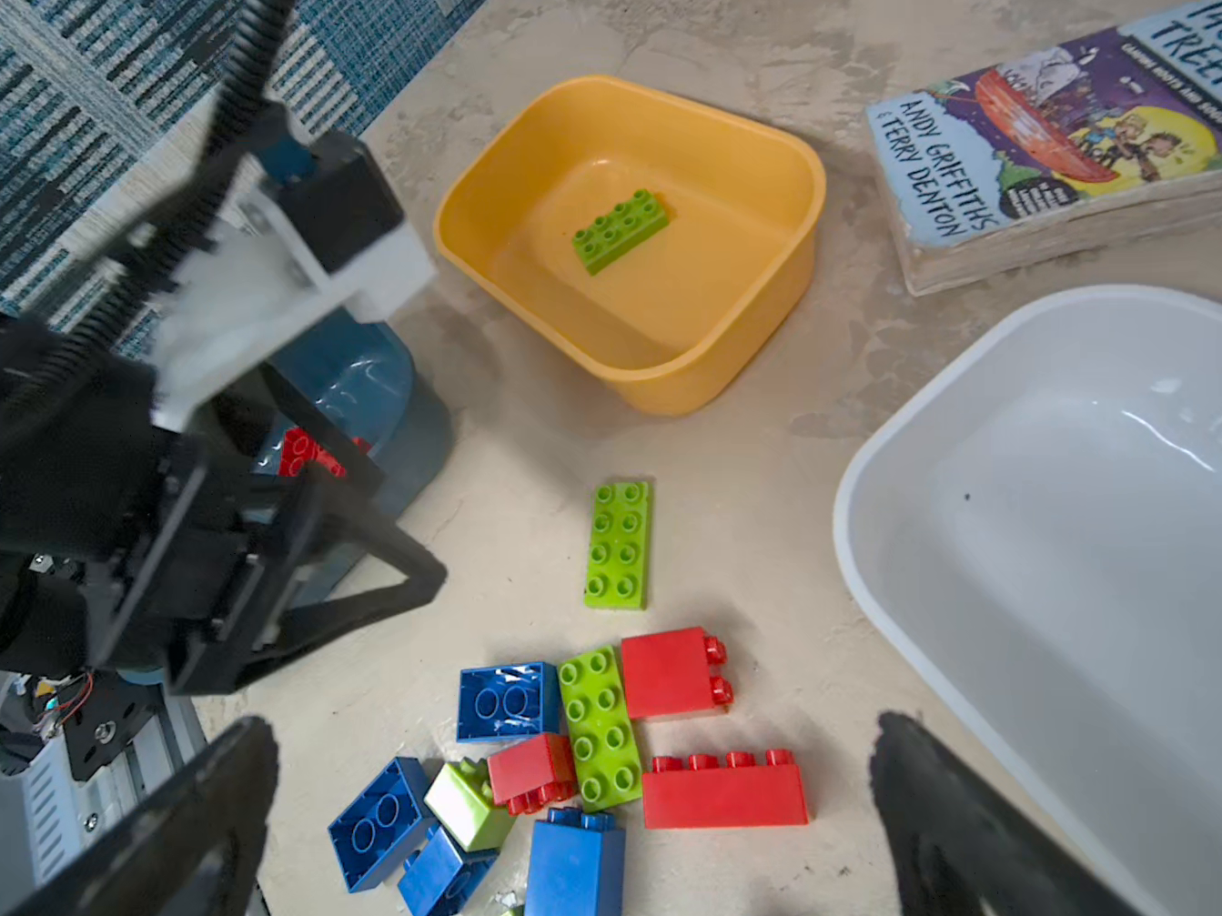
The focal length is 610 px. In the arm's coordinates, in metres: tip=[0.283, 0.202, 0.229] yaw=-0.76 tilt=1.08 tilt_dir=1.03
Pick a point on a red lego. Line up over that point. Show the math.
Red lego: at (703, 795)
Going straight down, the gripper lands at: (757, 809)
Offset right in the image ≈ -0.021 m
Offset up in the image ≈ 0.005 m
Image right, in the arm's axes = (cos(yaw), sin(yaw)) = (cos(-0.76), sin(-0.76)) = (0.725, -0.689)
Image up, in the arm's axes = (-sin(yaw), cos(yaw)) = (0.689, 0.725)
Move = offset right × image right + offset up × image up = -0.021 × (0.725, -0.689) + 0.005 × (0.689, 0.725) = (-0.012, 0.018) m
New position = tip + move = (0.283, 0.202) + (-0.012, 0.018) = (0.271, 0.220) m
Distance to move = √((-0.012)² + 0.018²) = 0.022 m
Lined up already (within 0.02 m)? 0.022 ≥ 0.02, so no
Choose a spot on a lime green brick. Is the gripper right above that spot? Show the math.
Lime green brick: at (606, 753)
Going straight down, the gripper lands at: (757, 809)
Offset right in the image ≈ -0.070 m
Offset up in the image ≈ 0.023 m
Image right, in the arm's axes = (cos(yaw), sin(yaw)) = (cos(-0.76), sin(-0.76)) = (0.725, -0.689)
Image up, in the arm's axes = (-sin(yaw), cos(yaw)) = (0.689, 0.725)
Move = offset right × image right + offset up × image up = -0.070 × (0.725, -0.689) + 0.023 × (0.689, 0.725) = (-0.035, 0.065) m
New position = tip + move = (0.283, 0.202) + (-0.035, 0.065) = (0.248, 0.267) m
Distance to move = √((-0.035)² + 0.065²) = 0.074 m
Lined up (within 0.02 m)? 0.074 ≥ 0.02, so no
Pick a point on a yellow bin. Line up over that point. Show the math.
Yellow bin: at (685, 307)
Going straight down, the gripper lands at: (757, 809)
Offset right in the image ≈ -0.009 m
Offset up in the image ≈ 0.263 m
Image right, in the arm's axes = (cos(yaw), sin(yaw)) = (cos(-0.76), sin(-0.76)) = (0.725, -0.689)
Image up, in the arm's axes = (-sin(yaw), cos(yaw)) = (0.689, 0.725)
Move = offset right × image right + offset up × image up = -0.009 × (0.725, -0.689) + 0.263 × (0.689, 0.725) = (0.175, 0.197) m
New position = tip + move = (0.283, 0.202) + (0.175, 0.197) = (0.458, 0.399) m
Distance to move = √(0.175² + 0.197²) = 0.264 m
Lined up already (within 0.02 m)? 0.264 ≥ 0.02, so no
